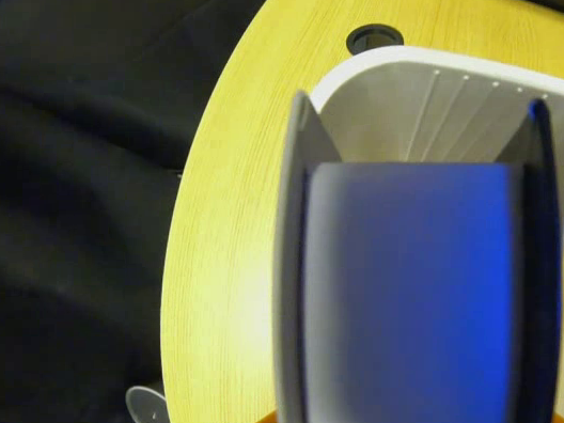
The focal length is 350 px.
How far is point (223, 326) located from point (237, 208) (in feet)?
0.341

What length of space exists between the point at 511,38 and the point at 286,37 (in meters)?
0.216

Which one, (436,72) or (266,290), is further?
(266,290)

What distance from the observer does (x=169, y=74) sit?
405mm

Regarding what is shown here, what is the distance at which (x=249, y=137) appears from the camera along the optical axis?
0.905 ft

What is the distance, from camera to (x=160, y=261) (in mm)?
712

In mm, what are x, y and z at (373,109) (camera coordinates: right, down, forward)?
(28, -39, 107)

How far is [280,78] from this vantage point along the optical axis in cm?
28.0

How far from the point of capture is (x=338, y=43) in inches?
10.84

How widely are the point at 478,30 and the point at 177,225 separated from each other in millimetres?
336

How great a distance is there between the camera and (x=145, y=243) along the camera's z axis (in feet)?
2.139

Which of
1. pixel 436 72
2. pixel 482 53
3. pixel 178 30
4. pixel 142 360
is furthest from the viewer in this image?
pixel 142 360

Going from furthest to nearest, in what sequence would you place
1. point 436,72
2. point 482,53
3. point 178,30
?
point 178,30 > point 482,53 > point 436,72

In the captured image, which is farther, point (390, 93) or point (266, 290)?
point (266, 290)

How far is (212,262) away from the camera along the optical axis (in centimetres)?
26.8

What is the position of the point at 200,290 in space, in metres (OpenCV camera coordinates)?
(-0.070, 0.068, 0.267)

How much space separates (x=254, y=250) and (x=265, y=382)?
12.0 cm

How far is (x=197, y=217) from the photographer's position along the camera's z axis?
0.276 m

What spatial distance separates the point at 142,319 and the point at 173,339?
1.840 feet

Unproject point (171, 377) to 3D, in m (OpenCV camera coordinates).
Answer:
(-0.114, 0.158, 0.266)

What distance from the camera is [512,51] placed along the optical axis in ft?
0.777

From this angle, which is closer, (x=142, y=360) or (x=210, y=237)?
(x=210, y=237)

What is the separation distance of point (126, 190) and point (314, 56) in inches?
16.58
